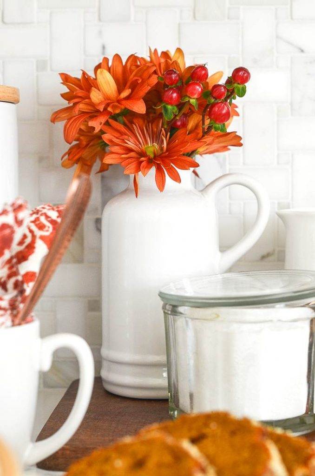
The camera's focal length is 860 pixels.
Question: Tell me how far into the scene the white mug handle at pixel column 80, row 398 sits, measured from the camera. In m, please. Tell me briefly.
Answer: About 0.639 meters from the camera.

Question: Tell me how far into the scene the white ceramic pitcher vase at pixel column 156, row 262 sits, measured from the camera. In m, please. Tell me briefly.
Answer: About 0.773 meters from the camera.

Question: Tell me how far into the scene the orange chrysanthemum flower at pixel column 104, row 94 sits, measured from the camera. In m, please. Tell me briefly.
Answer: About 0.766 meters from the camera.

Question: Tell me how far into the scene the copper spoon handle at pixel column 60, row 241 sits, measured from the camera. In m, please. Tell me briefly.
Answer: About 0.586 meters from the camera.

Question: Tell me how far into the scene the red berry cluster at pixel column 196, row 91 sits, measured from the camera. In m, please. Tell me briefly.
Answer: About 0.735 meters from the camera.

Question: I'd like the real length of the orange chrysanthemum flower at pixel column 104, row 94, please. In m, please. Tell me briefly.
Answer: Maybe 0.103 meters.

Question: From end to end, how long is the white mug handle at pixel column 80, row 398? In m, please. Answer in a sentence.
Answer: My estimate is 0.093 meters.

Question: To pick up the white mug handle at pixel column 80, row 398, how wide is it across? In m, please. Answer in a sentence.
Answer: My estimate is 0.043 meters.

